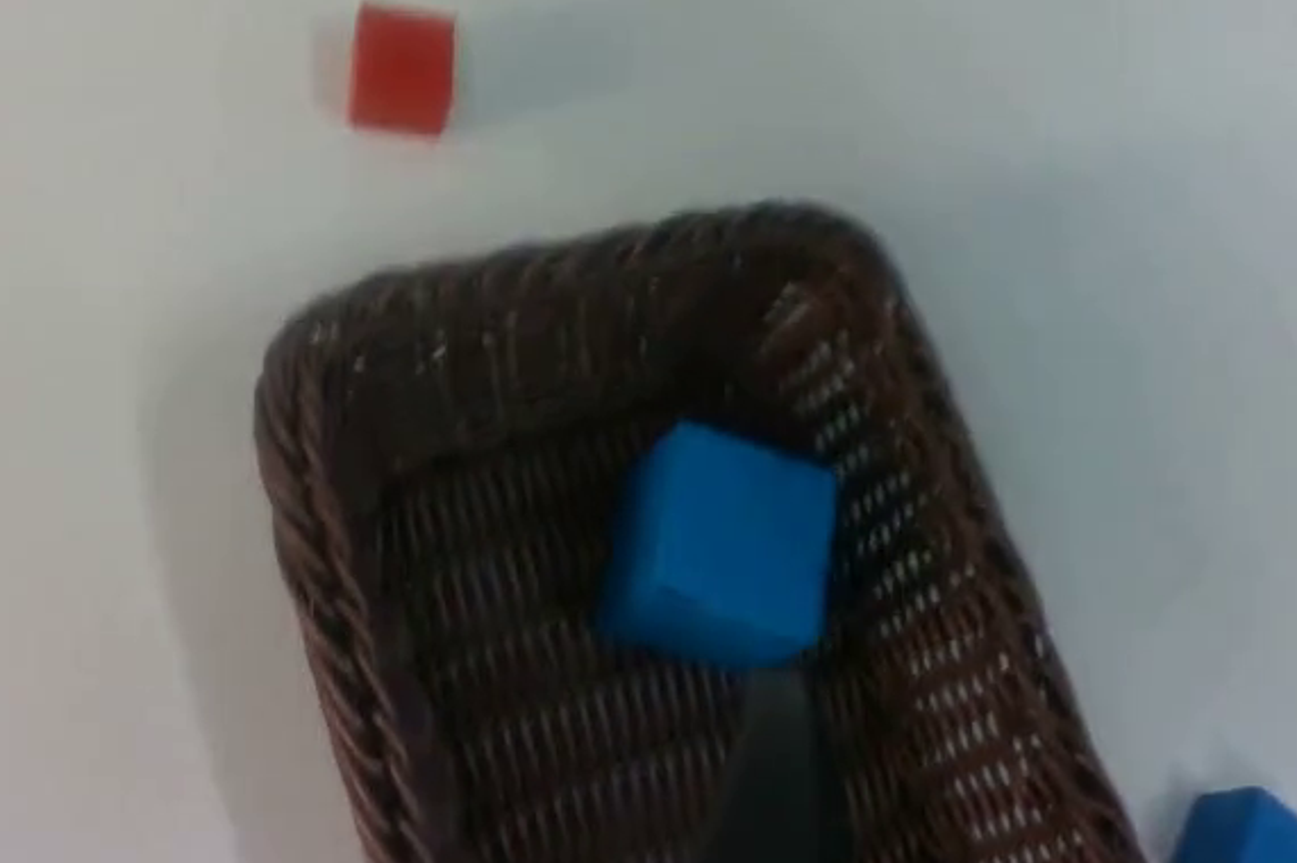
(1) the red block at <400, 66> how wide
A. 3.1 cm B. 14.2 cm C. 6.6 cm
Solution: A
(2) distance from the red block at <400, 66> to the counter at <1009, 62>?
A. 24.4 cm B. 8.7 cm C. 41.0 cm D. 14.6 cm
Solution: A
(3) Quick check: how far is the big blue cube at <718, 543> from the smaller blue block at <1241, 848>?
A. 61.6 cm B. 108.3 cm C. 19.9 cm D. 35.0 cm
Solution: C
